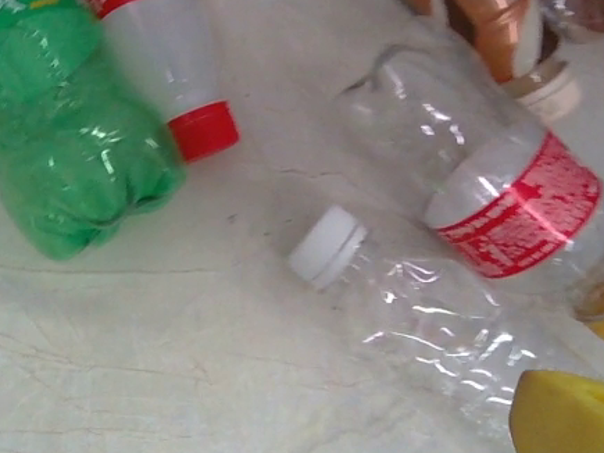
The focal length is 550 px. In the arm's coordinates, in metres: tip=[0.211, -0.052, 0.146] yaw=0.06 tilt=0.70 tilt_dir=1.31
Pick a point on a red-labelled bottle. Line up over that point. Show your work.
Red-labelled bottle: at (510, 193)
Going straight down, the gripper lands at: (163, 349)
Error right in the picture ≈ 0.119 m
Error up in the picture ≈ 0.056 m
Picture right, in the arm's axes = (cos(yaw), sin(yaw)) = (cos(0.06), sin(0.06)) = (0.998, 0.060)
Picture up, in the arm's axes = (-sin(yaw), cos(yaw)) = (-0.060, 0.998)
Move = error right × picture right + error up × picture up = 0.119 × (0.998, 0.060) + 0.056 × (-0.060, 0.998) = (0.115, 0.063) m
Goal = tip + move = (0.211, -0.052) + (0.115, 0.063) = (0.326, 0.011) m
Length of the move = √(0.115² + 0.063²) = 0.131 m
Already lined up (within 0.02 m)? 0.131 ≥ 0.02, so no
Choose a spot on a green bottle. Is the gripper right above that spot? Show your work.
Green bottle: at (17, 96)
Going straight down, the gripper lands at: (163, 349)
Error right in the picture ≈ -0.053 m
Error up in the picture ≈ 0.079 m
Picture right, in the arm's axes = (cos(yaw), sin(yaw)) = (cos(0.06), sin(0.06)) = (0.998, 0.060)
Picture up, in the arm's axes = (-sin(yaw), cos(yaw)) = (-0.060, 0.998)
Move = error right × picture right + error up × picture up = -0.053 × (0.998, 0.060) + 0.079 × (-0.060, 0.998) = (-0.058, 0.076) m
Goal = tip + move = (0.211, -0.052) + (-0.058, 0.076) = (0.153, 0.024) m
Length of the move = √((-0.058)² + 0.076²) = 0.096 m
Lined up (within 0.02 m)? 0.096 ≥ 0.02, so no
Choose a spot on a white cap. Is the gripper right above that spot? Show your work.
White cap: at (329, 248)
Going straight down, the gripper lands at: (163, 349)
Error right in the picture ≈ 0.057 m
Error up in the picture ≈ 0.038 m
Picture right, in the arm's axes = (cos(yaw), sin(yaw)) = (cos(0.06), sin(0.06)) = (0.998, 0.060)
Picture up, in the arm's axes = (-sin(yaw), cos(yaw)) = (-0.060, 0.998)
Move = error right × picture right + error up × picture up = 0.057 × (0.998, 0.060) + 0.038 × (-0.060, 0.998) = (0.055, 0.041) m
Goal = tip + move = (0.211, -0.052) + (0.055, 0.041) = (0.266, -0.011) m
Length of the move = √(0.055² + 0.041²) = 0.069 m
Lined up (within 0.02 m)? 0.069 ≥ 0.02, so no
